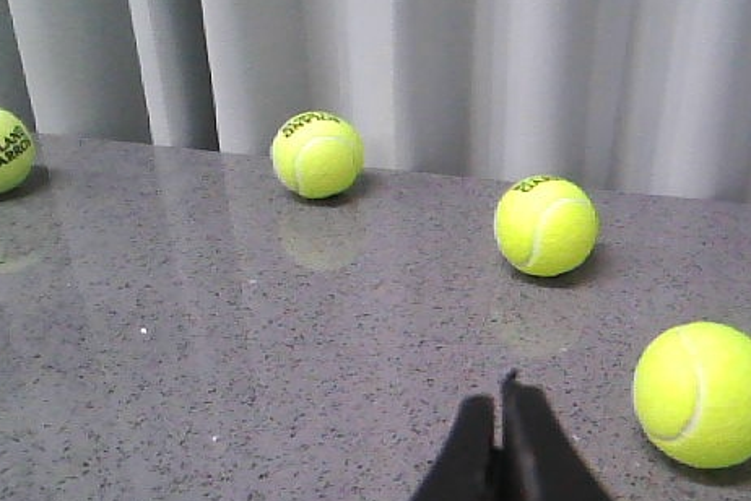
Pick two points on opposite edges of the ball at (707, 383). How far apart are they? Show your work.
Physical size ≈ 6.6 cm
Opposite edges: (707, 321), (707, 469)
Apparent size = 469 - 321 = 148 px
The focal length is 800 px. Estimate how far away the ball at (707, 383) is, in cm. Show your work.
Distance from the camera = focal length × physical size / apparent size = 800 × 6.6 / 148 = 35.7 cm
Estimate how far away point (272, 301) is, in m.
0.497
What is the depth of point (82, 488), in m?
0.356
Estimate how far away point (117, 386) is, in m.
0.420
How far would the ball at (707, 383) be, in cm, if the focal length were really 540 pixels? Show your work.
Distance from the camera = focal length × physical size / apparent size = 540 × 6.6 / 148 = 24.1 cm
